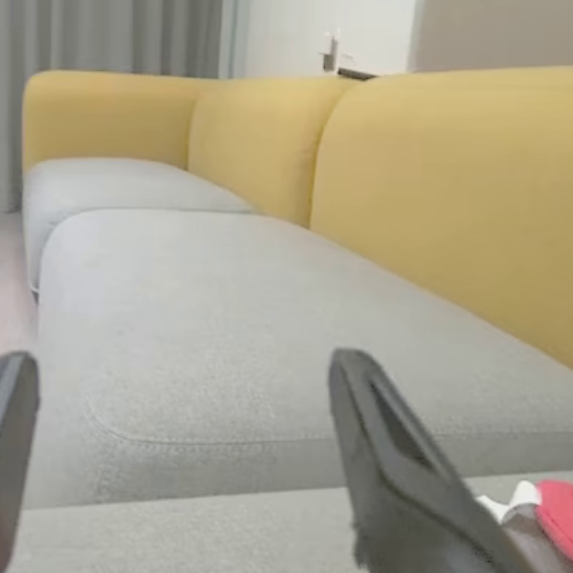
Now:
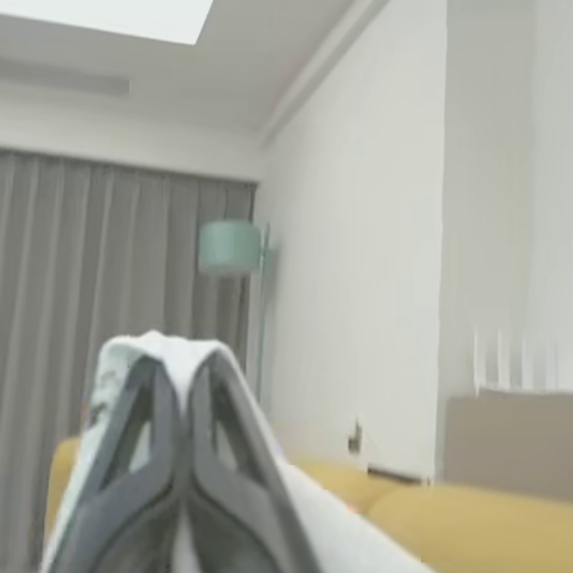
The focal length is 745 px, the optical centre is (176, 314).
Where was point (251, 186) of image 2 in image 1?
out of view
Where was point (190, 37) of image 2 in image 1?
out of view
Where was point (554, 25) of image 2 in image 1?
out of view
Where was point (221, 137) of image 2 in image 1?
out of view
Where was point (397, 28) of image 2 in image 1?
out of view
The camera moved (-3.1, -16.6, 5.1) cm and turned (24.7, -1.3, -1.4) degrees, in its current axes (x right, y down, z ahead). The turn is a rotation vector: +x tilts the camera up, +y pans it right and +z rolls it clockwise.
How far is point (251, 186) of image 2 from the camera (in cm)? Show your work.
Match in image 1: out of view, so can't triangulate
Depth ~ 396.1 cm
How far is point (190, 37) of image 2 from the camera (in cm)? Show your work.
Match in image 1: out of view, so can't triangulate
Depth ~ 304.0 cm
